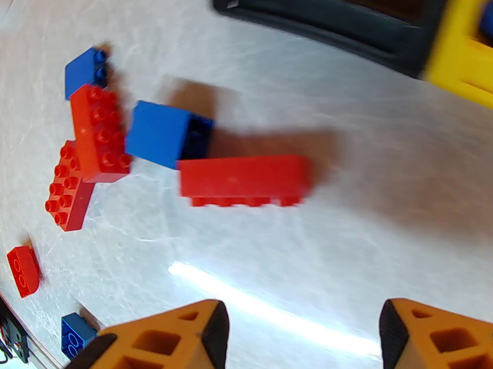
### Scanning the image right to left, which of the red lego at [246, 180] or the blue brick at [165, 134] would the arm reach last?
the blue brick

### Suppose a bug flipped the camera feed horizontally. Would the red lego at [246, 180] then show up to the left or right of the blue brick at [165, 134]?
left

